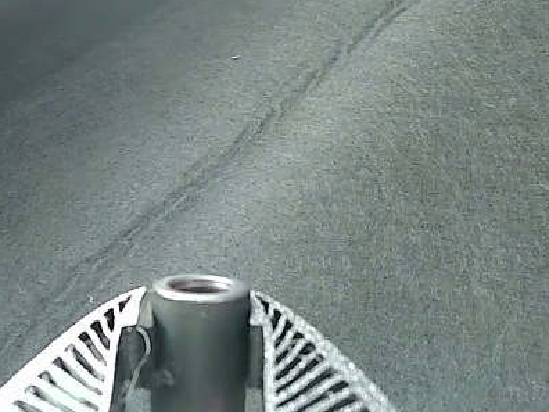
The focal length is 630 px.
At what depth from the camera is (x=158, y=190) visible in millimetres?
306

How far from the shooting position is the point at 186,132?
336 millimetres

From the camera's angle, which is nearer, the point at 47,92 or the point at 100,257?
the point at 100,257

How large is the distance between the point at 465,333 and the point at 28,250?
190 millimetres

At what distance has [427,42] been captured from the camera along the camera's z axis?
0.37m

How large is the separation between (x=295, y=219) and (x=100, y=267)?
90 millimetres

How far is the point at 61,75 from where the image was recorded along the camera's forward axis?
385 mm

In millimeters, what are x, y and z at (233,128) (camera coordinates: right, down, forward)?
(-22, -41, 334)

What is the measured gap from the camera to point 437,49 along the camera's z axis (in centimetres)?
36.9

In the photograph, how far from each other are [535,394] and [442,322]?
0.04 meters

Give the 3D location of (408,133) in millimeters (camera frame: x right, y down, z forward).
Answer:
(66, -36, 321)

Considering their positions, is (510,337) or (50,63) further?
(50,63)

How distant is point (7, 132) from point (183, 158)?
0.364 feet

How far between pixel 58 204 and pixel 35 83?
116mm

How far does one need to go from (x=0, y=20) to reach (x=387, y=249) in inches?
13.44

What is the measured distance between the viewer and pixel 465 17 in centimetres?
39.0

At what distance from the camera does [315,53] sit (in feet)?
1.24

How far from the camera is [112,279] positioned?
268 millimetres

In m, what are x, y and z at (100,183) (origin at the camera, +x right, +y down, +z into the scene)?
(-0.088, -0.011, 0.312)

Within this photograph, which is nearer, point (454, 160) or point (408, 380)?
point (408, 380)

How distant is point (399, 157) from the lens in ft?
1.01
